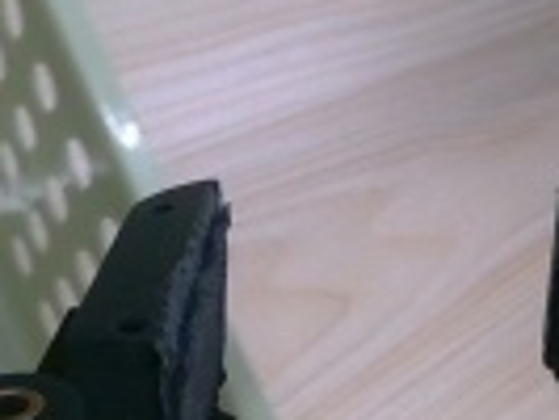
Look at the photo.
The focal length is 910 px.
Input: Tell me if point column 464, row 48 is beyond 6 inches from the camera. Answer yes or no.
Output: Yes.
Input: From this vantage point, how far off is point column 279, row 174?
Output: 10.0 inches.
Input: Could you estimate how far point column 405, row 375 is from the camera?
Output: 9.6 inches.
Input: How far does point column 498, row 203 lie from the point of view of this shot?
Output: 11.0 inches.
